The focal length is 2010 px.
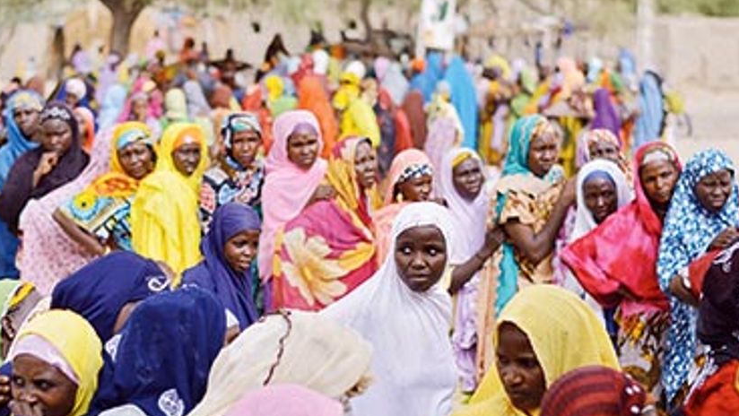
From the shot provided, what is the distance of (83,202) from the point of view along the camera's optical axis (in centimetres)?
996

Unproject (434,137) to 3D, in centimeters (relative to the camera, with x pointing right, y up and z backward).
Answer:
(58, 63, -1809)

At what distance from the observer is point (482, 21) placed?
185 feet

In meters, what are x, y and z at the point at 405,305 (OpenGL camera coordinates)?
(0.12, -0.33, -6.92)

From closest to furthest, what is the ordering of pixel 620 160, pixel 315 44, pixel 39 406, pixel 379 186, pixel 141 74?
1. pixel 39 406
2. pixel 620 160
3. pixel 379 186
4. pixel 141 74
5. pixel 315 44

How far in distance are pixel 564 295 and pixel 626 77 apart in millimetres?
23739

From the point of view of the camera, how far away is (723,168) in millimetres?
7924

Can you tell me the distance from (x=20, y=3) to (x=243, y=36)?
2325 centimetres

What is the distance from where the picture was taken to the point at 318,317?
4654 mm

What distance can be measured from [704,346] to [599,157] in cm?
276

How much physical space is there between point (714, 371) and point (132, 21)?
25.0 metres

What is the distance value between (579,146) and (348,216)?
97.6 inches

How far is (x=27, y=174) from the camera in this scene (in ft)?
35.2

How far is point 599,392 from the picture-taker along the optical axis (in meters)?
3.84

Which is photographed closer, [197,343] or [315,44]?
[197,343]

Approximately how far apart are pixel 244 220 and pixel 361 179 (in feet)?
7.46

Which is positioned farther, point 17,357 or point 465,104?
point 465,104

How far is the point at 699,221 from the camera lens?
799cm

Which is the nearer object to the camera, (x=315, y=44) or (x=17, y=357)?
(x=17, y=357)

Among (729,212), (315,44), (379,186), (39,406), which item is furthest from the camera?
(315,44)

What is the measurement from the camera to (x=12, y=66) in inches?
2185

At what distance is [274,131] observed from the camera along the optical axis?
11.0 m

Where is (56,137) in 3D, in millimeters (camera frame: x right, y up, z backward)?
(-1686, 379, -10753)
